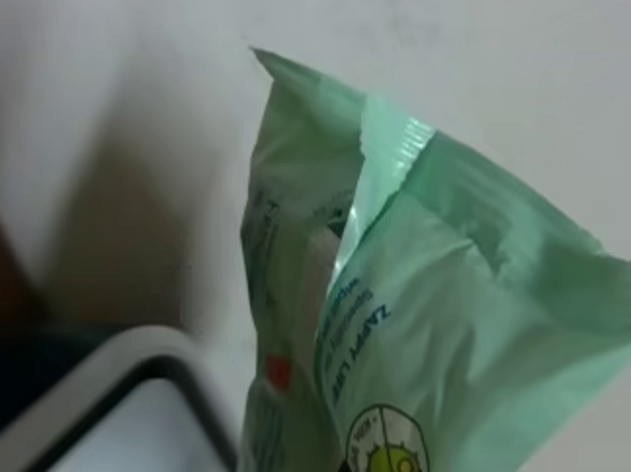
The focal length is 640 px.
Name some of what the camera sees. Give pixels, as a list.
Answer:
- light green packet [430, 334]

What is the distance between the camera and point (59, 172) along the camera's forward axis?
8.91 inches

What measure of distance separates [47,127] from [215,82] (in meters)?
0.064

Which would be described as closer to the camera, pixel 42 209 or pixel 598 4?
pixel 598 4

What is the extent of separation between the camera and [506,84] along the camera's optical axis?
0.553 feet

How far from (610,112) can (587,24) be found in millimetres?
24

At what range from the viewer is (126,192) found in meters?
0.222

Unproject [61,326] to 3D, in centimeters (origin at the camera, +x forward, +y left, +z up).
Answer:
(25.9, 9.9, -3.6)

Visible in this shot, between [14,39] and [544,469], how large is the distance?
0.229 metres

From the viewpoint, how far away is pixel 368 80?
180mm

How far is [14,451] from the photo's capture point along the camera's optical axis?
14.8 centimetres

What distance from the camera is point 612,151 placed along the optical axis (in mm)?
167

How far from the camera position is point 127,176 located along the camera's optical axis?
219 mm

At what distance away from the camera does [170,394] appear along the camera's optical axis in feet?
0.597

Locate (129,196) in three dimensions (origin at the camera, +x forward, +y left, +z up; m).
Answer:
(0.222, 0.061, 0.013)

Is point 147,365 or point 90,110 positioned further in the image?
point 90,110

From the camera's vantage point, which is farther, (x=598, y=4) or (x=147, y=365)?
(x=147, y=365)

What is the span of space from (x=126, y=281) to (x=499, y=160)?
14.1 cm
